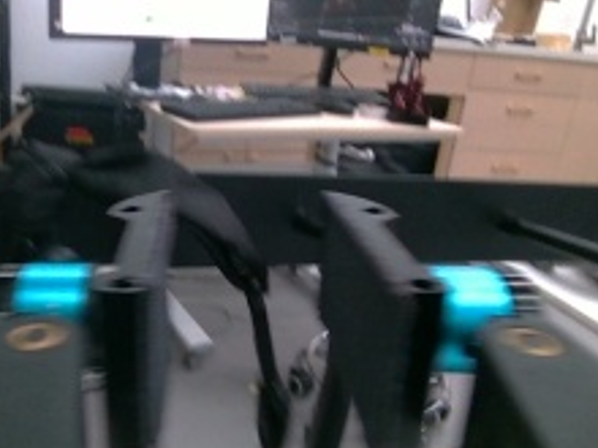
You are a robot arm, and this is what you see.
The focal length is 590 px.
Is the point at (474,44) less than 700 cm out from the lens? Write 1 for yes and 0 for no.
1
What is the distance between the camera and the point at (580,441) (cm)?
About 5.6 cm
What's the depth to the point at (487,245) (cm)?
About 18.4 cm
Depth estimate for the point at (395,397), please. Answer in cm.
About 8.0 cm
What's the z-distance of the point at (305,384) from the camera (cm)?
About 146.2 cm
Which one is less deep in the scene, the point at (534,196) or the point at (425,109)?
The point at (534,196)
